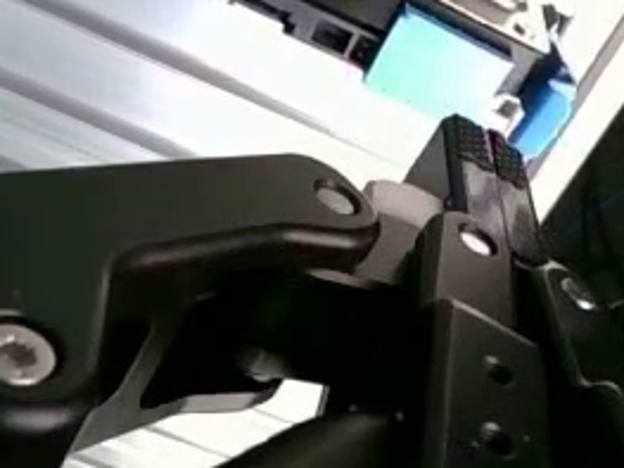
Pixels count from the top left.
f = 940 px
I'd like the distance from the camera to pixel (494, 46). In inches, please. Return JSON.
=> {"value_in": 7.7}
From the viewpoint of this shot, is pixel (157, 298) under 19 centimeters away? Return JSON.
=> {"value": true}
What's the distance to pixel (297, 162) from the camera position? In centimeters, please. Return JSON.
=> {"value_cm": 11.9}
